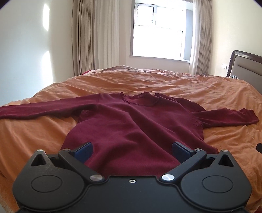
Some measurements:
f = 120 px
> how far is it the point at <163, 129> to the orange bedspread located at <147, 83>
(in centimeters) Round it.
about 41 centimeters
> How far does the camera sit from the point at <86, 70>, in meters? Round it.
about 2.57 meters
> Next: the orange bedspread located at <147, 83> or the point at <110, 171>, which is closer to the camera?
the point at <110, 171>
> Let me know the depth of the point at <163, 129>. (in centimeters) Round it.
about 33 centimeters
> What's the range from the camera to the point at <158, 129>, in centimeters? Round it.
about 33 centimeters
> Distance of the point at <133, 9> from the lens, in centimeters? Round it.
about 199 centimeters
